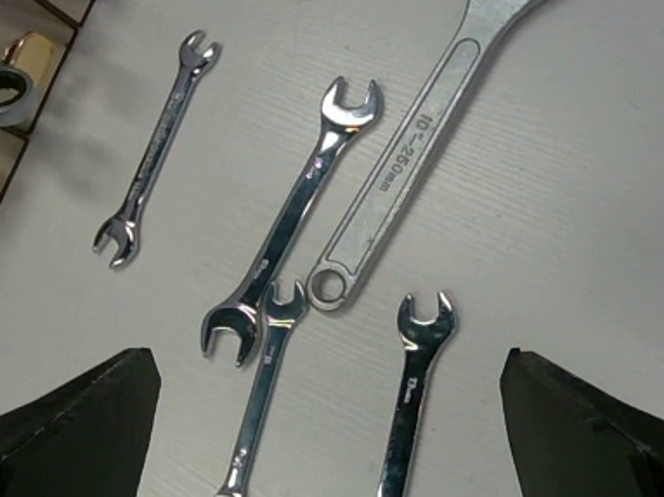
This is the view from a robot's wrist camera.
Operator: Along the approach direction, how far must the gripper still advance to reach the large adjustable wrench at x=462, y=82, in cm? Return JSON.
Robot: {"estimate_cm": 21.5}
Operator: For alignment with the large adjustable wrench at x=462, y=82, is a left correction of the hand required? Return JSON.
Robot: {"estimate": false}
